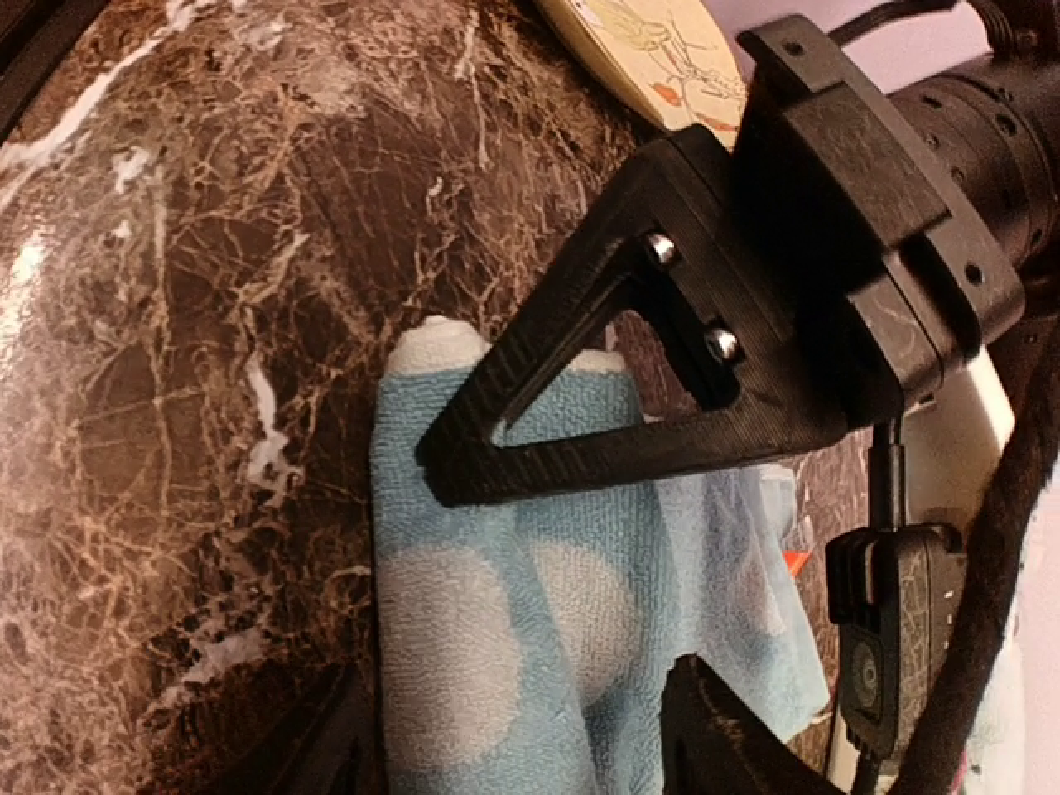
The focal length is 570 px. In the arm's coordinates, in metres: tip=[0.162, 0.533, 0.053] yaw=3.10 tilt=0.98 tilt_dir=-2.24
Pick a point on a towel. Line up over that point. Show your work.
Towel: pixel (481, 613)
Going straight down, the gripper lands at: (485, 679)
Gap right in the image ≈ 0.001 m
Gap up in the image ≈ 0.012 m
Image right, in the arm's axes = (cos(yaw), sin(yaw)) = (cos(3.10), sin(3.10)) = (-0.999, 0.042)
Image up, in the arm's axes = (-sin(yaw), cos(yaw)) = (-0.042, -0.999)
Move = gap right × image right + gap up × image up = 0.001 × (-0.999, 0.042) + 0.012 × (-0.042, -0.999) = (-0.002, -0.012) m
New position = tip + move = (0.162, 0.533) + (-0.002, -0.012) = (0.160, 0.521) m
Length of the move = √((-0.002)² + (-0.012)²) = 0.012 m
Lined up before the move (within 0.02 m)? 0.012 < 0.02, so yes
